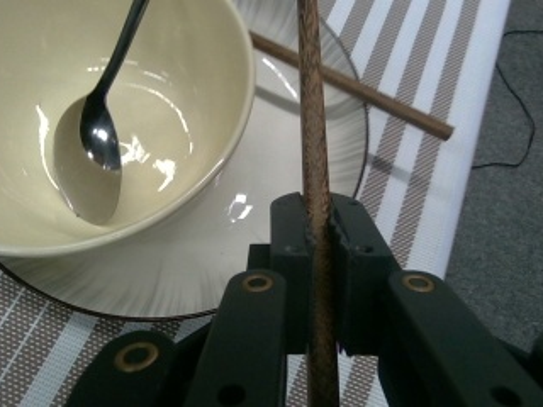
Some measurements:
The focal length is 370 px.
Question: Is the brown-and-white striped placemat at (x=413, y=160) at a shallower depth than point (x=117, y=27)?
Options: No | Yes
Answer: No

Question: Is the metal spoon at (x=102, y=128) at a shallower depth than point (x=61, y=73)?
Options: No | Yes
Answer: Yes

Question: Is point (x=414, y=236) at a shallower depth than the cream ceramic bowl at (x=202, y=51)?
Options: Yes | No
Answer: No

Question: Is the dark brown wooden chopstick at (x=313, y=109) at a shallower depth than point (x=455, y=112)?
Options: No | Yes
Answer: Yes

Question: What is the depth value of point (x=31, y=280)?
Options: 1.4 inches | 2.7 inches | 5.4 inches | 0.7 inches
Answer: 5.4 inches

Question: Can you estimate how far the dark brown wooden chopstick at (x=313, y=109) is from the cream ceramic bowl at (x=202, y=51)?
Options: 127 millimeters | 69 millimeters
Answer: 69 millimeters

